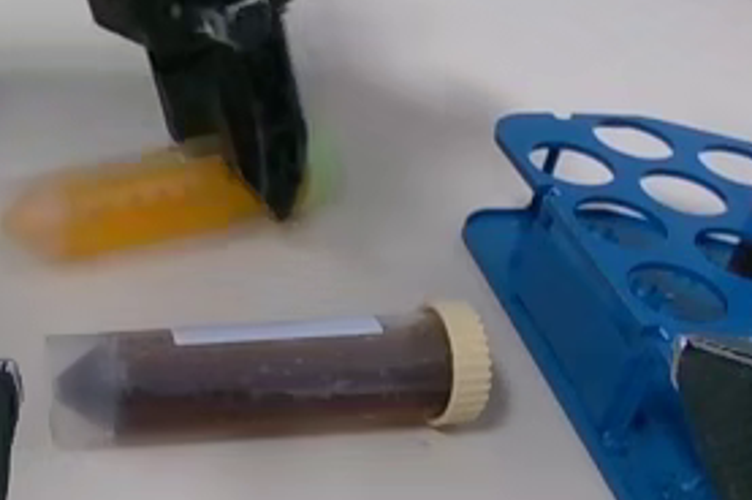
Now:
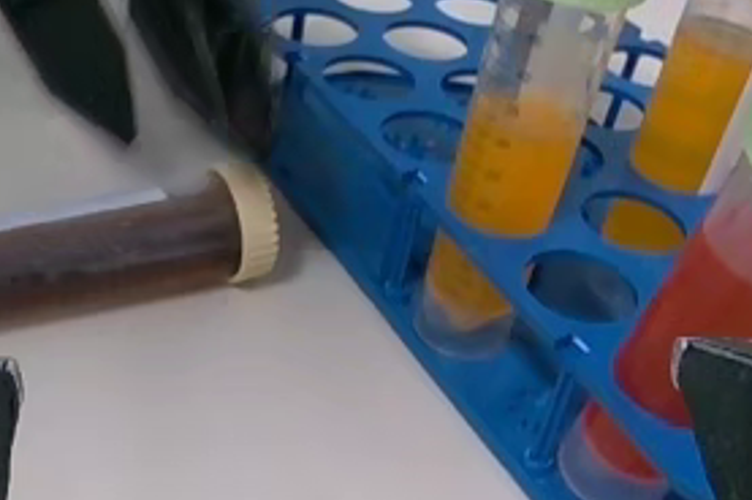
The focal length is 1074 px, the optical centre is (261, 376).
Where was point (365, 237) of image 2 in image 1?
[591, 387]
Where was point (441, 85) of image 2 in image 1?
[694, 240]
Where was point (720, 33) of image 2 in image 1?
out of view
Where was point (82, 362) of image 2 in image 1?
[274, 486]
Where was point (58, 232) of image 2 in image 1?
[270, 350]
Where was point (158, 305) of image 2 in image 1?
[357, 436]
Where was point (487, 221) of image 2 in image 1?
hidden
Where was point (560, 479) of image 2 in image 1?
out of view
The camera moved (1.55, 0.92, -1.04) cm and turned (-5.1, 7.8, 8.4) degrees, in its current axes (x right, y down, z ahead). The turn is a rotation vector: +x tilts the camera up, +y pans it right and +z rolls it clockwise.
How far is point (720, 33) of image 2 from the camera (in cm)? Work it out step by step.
Match in image 1: out of view, so can't triangulate
Depth by eye ≈ 26.4 cm
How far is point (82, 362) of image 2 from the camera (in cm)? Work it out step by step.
Match in image 1: (274, 486)
Lens distortion: small
Without the rotation = (274, 486) rotated by (5.1, -7.8, -8.4) degrees = (137, 398)
Parallax in x = 137 - 82 = 55 px
Pixels from centre = 137 - 261 = -124 px
Depth = (focal length · move right - pixels from centre · move ahead) / parallax = (1074 · 1.55 - (-124) · (-1.04)) / 55 = (1664.7 - 128.96) / 55 = 1535.74 / 55 = 27.9 cm
